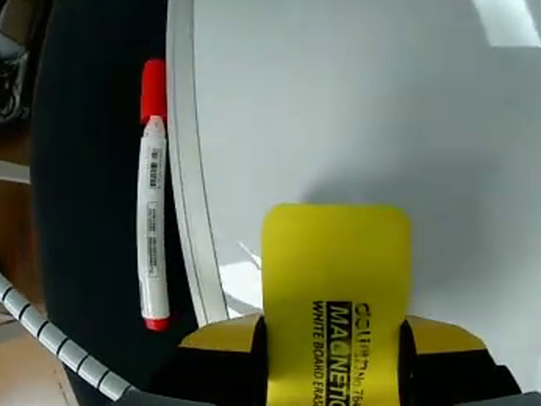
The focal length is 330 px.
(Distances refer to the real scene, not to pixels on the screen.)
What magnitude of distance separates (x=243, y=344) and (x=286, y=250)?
0.03 metres

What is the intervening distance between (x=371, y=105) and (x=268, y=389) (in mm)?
138

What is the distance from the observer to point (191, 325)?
170 mm

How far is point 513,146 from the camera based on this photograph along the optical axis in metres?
0.14

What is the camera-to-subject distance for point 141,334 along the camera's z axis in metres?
0.17

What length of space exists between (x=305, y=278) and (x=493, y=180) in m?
0.12

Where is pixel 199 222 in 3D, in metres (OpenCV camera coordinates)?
(-0.037, 0.010, 0.169)

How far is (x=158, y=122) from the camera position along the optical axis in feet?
0.57

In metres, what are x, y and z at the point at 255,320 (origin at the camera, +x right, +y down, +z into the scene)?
(-0.006, 0.037, 0.099)

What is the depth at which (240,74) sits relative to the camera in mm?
170

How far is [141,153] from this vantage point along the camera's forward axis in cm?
17.2

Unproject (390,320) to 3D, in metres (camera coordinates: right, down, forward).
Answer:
(0.035, 0.037, 0.092)

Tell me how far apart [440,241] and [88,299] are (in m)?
0.21

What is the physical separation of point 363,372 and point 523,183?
136 millimetres

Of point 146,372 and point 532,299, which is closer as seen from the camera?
point 532,299

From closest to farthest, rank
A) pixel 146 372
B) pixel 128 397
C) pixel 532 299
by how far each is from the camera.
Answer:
pixel 128 397, pixel 532 299, pixel 146 372

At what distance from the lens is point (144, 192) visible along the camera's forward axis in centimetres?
17.0

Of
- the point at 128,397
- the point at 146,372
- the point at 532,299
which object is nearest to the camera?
the point at 128,397

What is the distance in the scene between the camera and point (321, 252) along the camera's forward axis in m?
0.10

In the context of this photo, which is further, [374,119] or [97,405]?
[97,405]

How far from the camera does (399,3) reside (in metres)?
0.16

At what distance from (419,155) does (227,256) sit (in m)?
0.11
